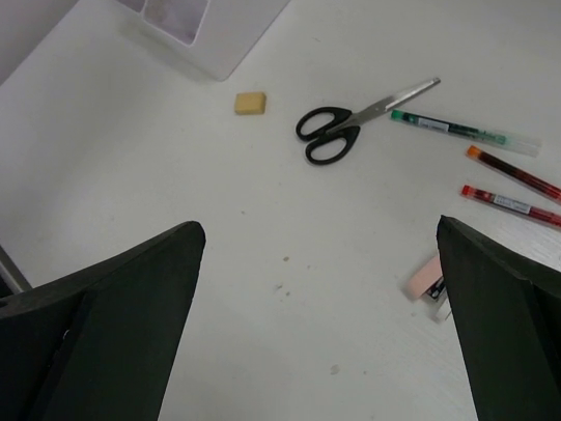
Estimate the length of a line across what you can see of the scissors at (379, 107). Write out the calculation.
Physical span: about 15.0 cm
Edges: (308, 144), (438, 78)
Span in pixels = sqrt((438 - 308)^2 + (144 - 78)^2) = 146 px
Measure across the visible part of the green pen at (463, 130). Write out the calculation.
Physical span: about 14.0 cm
Edges: (391, 113), (538, 148)
Span in pixels = sqrt((538 - 391)^2 + (148 - 113)^2) = 151 px
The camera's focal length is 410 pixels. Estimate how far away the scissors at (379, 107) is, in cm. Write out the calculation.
Distance = focal length * physical span / span in pixels = 410 * 15.0 / 146 = 42.1 cm
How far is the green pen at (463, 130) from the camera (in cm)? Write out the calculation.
Distance = focal length * physical span / span in pixels = 410 * 14.0 / 151 = 38.0 cm
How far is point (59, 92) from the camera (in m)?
0.560
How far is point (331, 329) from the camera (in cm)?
36.4
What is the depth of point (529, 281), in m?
0.085
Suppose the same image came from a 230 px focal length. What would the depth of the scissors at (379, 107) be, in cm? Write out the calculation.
Distance = focal length * physical span / span in pixels = 230 * 15.0 / 146 = 23.6 cm
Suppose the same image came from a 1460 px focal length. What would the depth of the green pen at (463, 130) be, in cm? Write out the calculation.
Distance = focal length * physical span / span in pixels = 1460 * 14.0 / 151 = 135.4 cm
